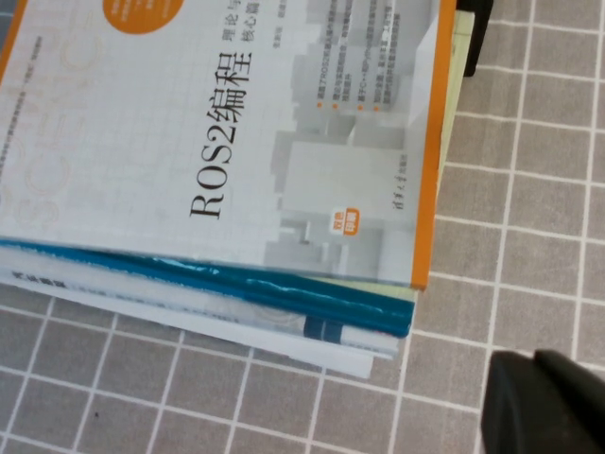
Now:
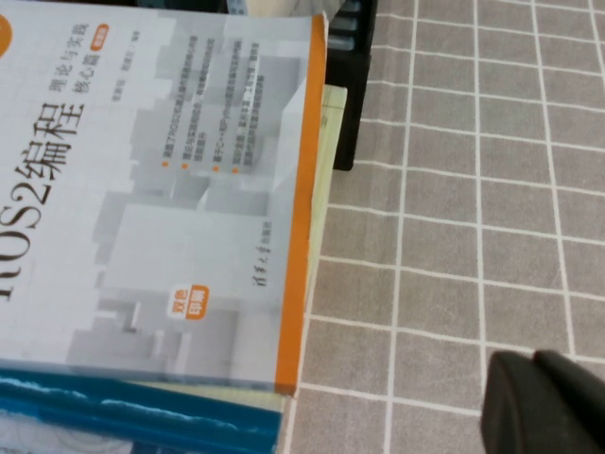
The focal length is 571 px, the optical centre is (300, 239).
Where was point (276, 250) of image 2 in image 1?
[411, 179]
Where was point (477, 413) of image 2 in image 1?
[572, 298]
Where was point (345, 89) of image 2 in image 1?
[473, 14]
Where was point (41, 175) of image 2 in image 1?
[226, 118]
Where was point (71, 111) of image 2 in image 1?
[242, 59]
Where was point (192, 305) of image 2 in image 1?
[347, 224]
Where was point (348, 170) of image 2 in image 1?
[470, 76]
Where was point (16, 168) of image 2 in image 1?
[207, 113]
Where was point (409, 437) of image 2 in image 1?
[512, 314]
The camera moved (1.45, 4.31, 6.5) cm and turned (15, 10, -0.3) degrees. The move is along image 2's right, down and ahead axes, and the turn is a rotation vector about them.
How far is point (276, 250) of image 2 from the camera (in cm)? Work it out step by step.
Match in image 1: (411, 179)
Lens distortion: small
With the camera's turn undone = (411, 179) rotated by (-15, -10, 0.3) degrees = (310, 330)
Parallax in y = 330 - 250 = 80 px
Pixels from centre = 330 - 239 = 91 px
Depth = (focal length * move down - pixels from centre * move ahead) / parallax = (571 * 4.31 - 91 * 6.5) / 80 = (2461.01 - 591.5) / 80 = 1869.51 / 80 = 23.4 cm
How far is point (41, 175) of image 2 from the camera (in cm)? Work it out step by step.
Match in image 1: (226, 118)
Lens distortion: small
With the camera's turn undone = (226, 118) rotated by (-15, -10, 0.3) degrees = (124, 267)
Parallax in y = 267 - 175 = 92 px
Pixels from centre = 267 - 239 = 28 px
Depth = (focal length * move down - pixels from centre * move ahead) / parallax = (571 * 4.31 - 28 * 6.5) / 92 = (2461.01 - 182) / 92 = 2279.01 / 92 = 24.8 cm
